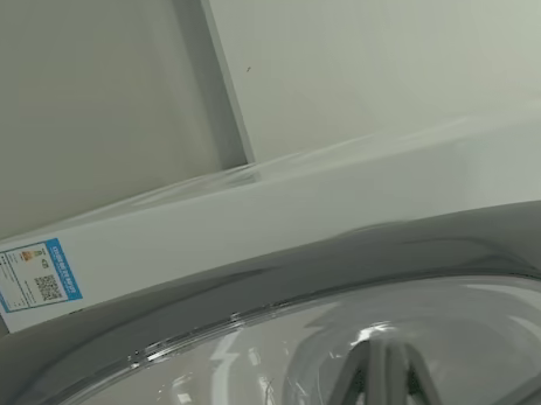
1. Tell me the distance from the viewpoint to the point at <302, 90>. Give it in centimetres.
Around 108.1 cm.
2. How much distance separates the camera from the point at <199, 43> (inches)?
Around 47.3 in.
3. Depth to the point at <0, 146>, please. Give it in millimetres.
Around 836 mm.
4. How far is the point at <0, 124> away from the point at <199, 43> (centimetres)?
Around 45.5 cm.
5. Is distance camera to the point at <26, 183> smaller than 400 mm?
No.
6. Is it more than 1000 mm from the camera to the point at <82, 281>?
No.
